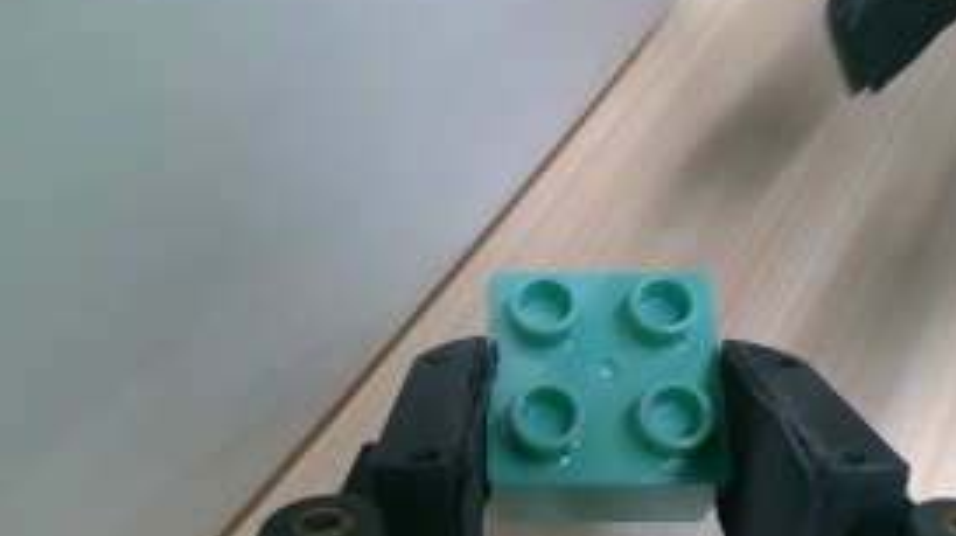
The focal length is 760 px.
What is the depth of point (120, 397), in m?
0.081
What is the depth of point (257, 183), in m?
0.082
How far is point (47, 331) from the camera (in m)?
0.067
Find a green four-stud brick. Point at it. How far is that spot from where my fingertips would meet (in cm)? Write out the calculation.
Where the fingertips would meet: at (607, 418), depth ≈ 11.4 cm
Green four-stud brick: at (607, 401), depth ≈ 8.9 cm
Forward = object depth - fingertip depth = 8.9 - 11.4 = -2.5 cm
Right of the fingertips ≈ -0.2 cm
Down from the fingertips ≈ -0.4 cm
Straight-line distance = √(forward² + right² + down²) = √((-2.5)² + (-0.2)² + (-0.4)²) = 2.5 cm
